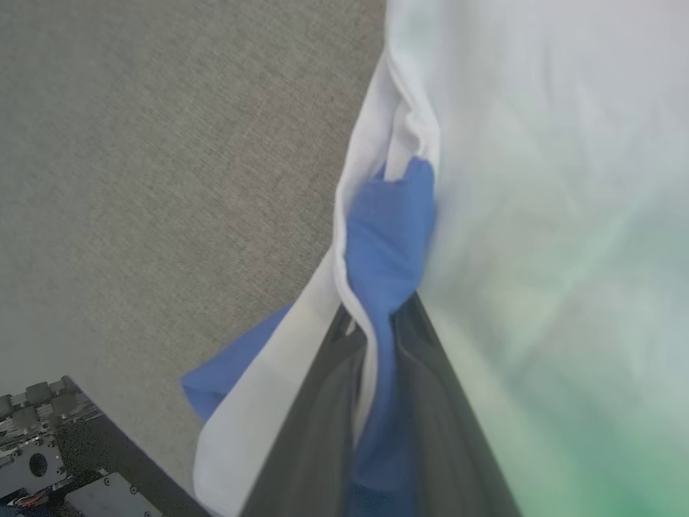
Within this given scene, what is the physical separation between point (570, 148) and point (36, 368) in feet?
0.762

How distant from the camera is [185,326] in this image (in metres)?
0.137

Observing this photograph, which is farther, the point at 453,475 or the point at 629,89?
the point at 629,89

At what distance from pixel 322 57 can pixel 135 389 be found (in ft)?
0.480

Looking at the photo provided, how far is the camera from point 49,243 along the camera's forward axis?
158mm

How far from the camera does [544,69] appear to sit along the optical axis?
96 millimetres

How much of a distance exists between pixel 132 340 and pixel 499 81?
0.526 ft

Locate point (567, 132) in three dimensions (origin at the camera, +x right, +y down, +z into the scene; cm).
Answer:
(6.3, -3.6, 9.6)

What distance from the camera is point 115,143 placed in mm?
144

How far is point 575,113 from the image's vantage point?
0.095 meters

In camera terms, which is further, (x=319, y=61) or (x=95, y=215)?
(x=95, y=215)

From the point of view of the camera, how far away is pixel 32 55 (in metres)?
0.158

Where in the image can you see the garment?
(590, 179)

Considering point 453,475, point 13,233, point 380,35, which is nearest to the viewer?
point 453,475

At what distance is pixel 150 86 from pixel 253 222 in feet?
0.229

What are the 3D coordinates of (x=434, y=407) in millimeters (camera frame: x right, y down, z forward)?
(17, 27, 64)

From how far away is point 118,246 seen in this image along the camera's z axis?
14.5 centimetres

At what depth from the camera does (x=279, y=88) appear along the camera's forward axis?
0.125 meters
